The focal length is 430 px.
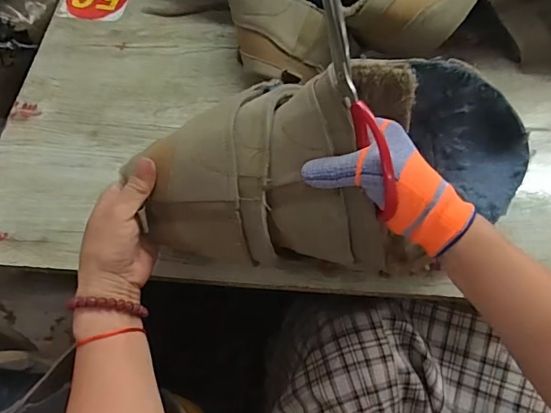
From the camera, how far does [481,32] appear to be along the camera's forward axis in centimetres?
60.2

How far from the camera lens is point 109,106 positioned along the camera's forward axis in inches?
22.40

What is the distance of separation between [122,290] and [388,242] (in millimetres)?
238

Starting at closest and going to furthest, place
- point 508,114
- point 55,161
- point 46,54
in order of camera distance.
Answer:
point 508,114 < point 55,161 < point 46,54

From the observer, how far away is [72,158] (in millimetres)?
535

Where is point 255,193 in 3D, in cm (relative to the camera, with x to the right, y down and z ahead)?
(-1.7, -1.1, 35.5)

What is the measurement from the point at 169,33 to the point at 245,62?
17.2cm

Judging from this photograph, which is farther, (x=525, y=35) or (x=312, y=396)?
(x=525, y=35)

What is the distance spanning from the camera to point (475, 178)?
1.360 ft

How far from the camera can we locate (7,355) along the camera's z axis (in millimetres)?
498

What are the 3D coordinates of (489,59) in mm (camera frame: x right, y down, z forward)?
(294, -202, 591)

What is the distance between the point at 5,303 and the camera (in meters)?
1.023

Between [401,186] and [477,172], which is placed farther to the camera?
[477,172]

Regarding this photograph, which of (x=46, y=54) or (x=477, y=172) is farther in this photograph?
(x=46, y=54)

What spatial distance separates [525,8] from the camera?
1.811 feet

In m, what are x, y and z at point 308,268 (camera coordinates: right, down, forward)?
(0.034, 0.066, 0.455)

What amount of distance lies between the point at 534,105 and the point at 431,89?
260 mm

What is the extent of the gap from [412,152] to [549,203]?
0.252 metres

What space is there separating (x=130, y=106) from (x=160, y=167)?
0.242 meters

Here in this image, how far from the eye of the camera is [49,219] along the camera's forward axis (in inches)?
18.99

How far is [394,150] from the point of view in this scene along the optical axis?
33.1 centimetres

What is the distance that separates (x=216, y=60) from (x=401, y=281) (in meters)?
0.388

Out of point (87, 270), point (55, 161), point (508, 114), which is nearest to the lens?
point (87, 270)
